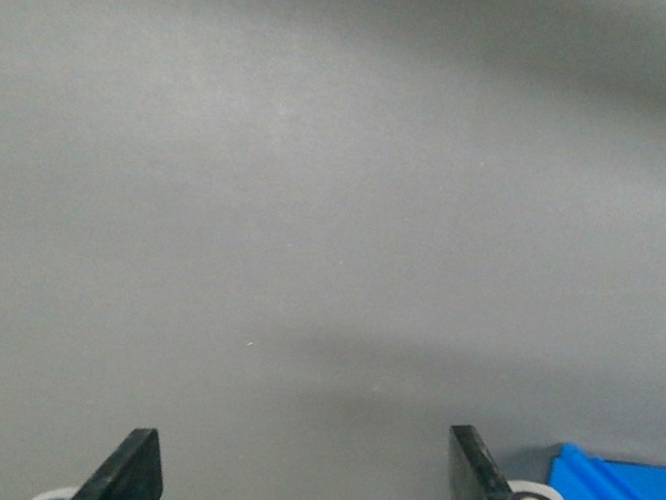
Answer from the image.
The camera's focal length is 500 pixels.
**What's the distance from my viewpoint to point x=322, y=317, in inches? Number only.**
23.0

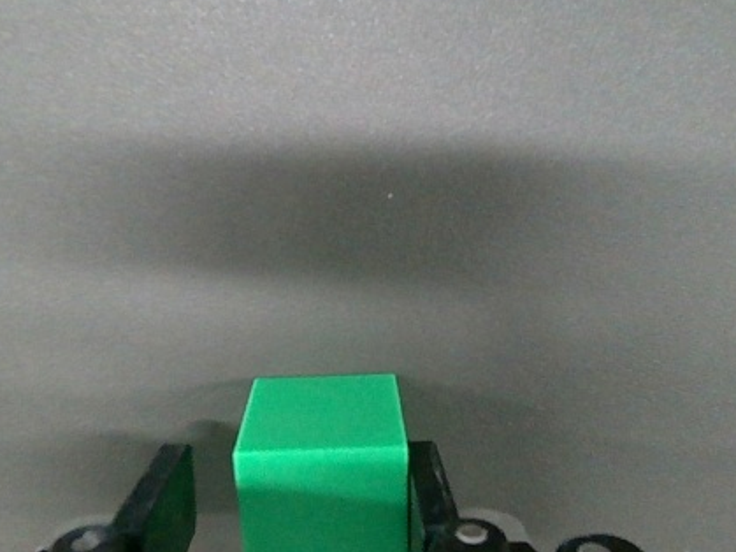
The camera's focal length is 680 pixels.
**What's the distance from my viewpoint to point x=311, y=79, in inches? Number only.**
5.8

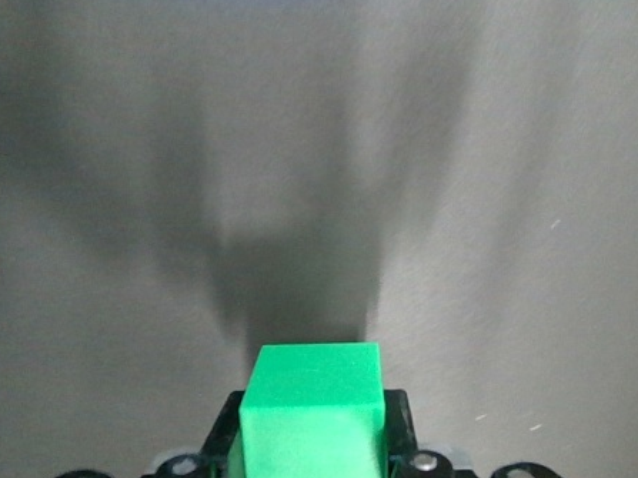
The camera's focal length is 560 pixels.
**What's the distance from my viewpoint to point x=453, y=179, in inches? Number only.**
6.5

